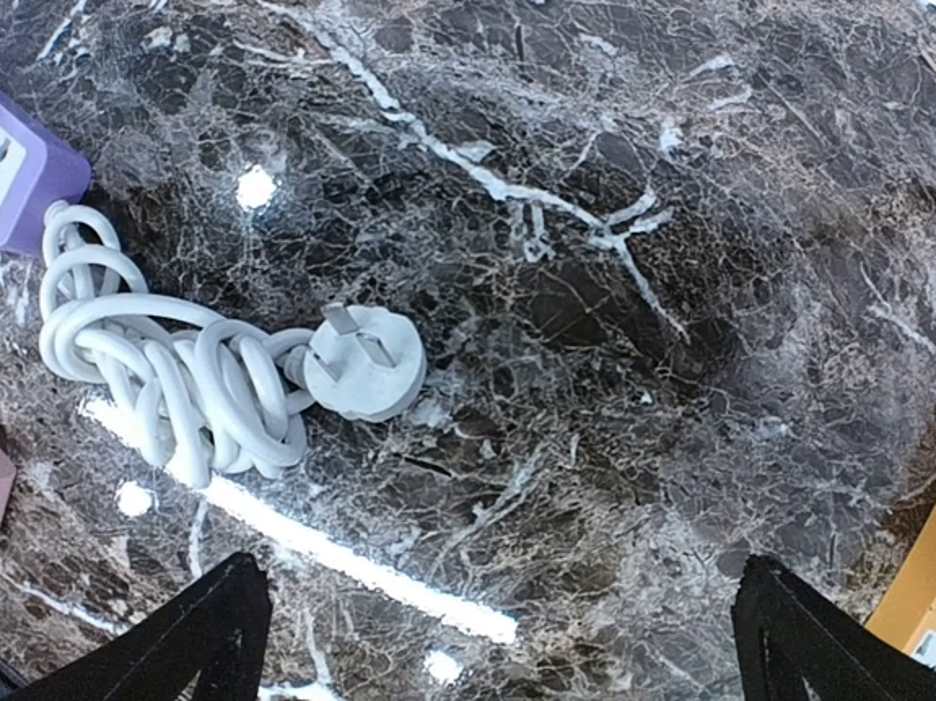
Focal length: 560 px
[request] If a crop box centered on the orange power strip at (935, 607) were slid until it was centered on the white plug at (363, 360), would it slide left or right?
[reply] Left
[request] Does moving the purple power strip at (41, 171) rightward, as the camera sees it, eat into the gap between it and the white plug at (363, 360)?
[reply] Yes
[request] If the purple power strip at (41, 171) were turned to face the orange power strip at (935, 607), would it be facing to the right or left in the photo?
[reply] Right
[request] Ranking the objects by how close they appear to the image's bottom edge, closest first, does the orange power strip at (935, 607) rank above the purple power strip at (41, 171)?
[reply] Yes
